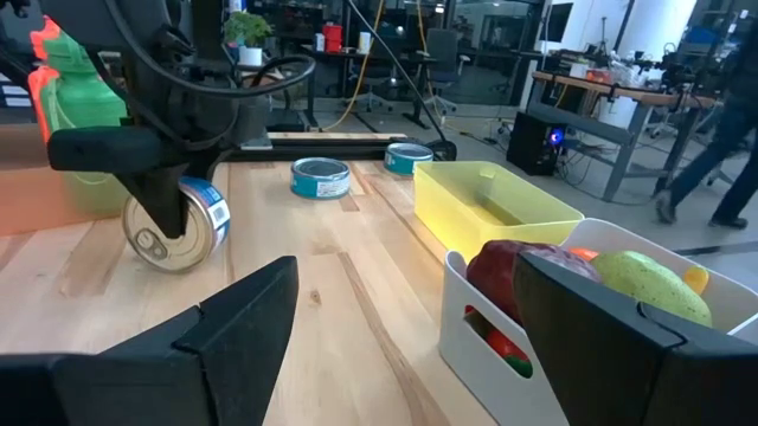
Prompt: If the green pear were slid straight up to the top edge of the photo, would it still be in the left half?
Options: yes | no
Response: no

Prompt: If the two vertical halves of the frame changed places, would the green pear be found to the right of the centre line?
Options: yes | no
Response: no

